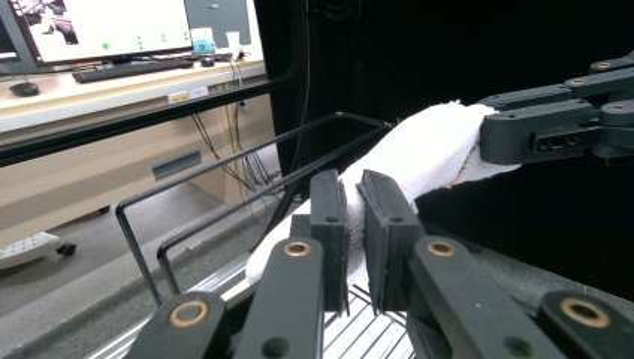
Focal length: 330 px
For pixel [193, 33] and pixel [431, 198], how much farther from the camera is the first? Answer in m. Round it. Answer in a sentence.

Pixel [193, 33] sits deeper in the scene than pixel [431, 198], by 0.3 m.

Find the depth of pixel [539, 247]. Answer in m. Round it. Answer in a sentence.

The camera is separated from pixel [539, 247] by 1.2 m.

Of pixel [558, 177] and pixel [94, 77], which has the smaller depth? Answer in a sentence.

When pixel [558, 177] and pixel [94, 77] are compared by distance to the camera, the closer is pixel [558, 177].

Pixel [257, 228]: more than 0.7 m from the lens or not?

yes

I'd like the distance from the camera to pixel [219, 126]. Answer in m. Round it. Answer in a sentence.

In camera coordinates, pixel [219, 126] has a depth of 1.5 m.

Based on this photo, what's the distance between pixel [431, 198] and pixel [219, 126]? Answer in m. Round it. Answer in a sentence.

A straight line from pixel [431, 198] to pixel [219, 126] would be 1.0 m long.

